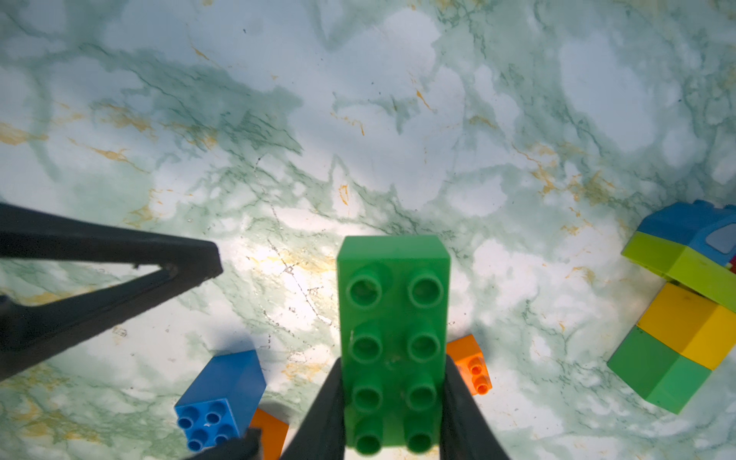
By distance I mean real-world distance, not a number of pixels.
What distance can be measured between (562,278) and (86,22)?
32.5cm

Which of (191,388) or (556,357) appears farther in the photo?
(556,357)

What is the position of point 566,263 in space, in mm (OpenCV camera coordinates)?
(133, 26, 187)

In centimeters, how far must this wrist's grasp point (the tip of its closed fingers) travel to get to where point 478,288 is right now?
11.6

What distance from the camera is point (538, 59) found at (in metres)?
0.15

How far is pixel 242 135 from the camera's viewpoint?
0.15 meters

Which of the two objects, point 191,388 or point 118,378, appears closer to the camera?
point 191,388

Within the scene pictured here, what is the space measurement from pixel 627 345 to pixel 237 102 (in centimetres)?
32.2

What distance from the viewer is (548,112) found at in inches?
6.35

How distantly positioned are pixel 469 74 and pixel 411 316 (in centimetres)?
14.2

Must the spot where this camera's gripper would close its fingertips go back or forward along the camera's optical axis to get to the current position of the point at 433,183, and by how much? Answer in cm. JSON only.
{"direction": "forward", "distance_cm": 7.2}

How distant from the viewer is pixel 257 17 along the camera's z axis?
14.0 cm

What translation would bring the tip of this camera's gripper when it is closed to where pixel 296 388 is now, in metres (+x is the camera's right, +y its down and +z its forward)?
(-0.067, 0.068, 0.104)

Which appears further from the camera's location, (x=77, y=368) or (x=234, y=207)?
(x=77, y=368)

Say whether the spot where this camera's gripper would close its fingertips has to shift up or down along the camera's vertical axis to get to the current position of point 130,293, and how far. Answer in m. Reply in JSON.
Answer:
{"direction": "up", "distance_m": 0.028}

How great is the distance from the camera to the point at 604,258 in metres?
0.19

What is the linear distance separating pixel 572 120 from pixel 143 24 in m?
0.25

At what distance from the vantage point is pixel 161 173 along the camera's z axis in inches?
6.16

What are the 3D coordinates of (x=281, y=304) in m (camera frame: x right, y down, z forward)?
(-0.071, 0.052, 0.182)

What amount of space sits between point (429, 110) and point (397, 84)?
0.078 ft

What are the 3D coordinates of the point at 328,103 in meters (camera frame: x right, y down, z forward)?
(-0.032, -0.068, 0.153)

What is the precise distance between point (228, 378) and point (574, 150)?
0.869 ft

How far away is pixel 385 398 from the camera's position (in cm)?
7.7

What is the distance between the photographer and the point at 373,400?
76 millimetres

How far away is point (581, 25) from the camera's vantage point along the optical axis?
151 mm
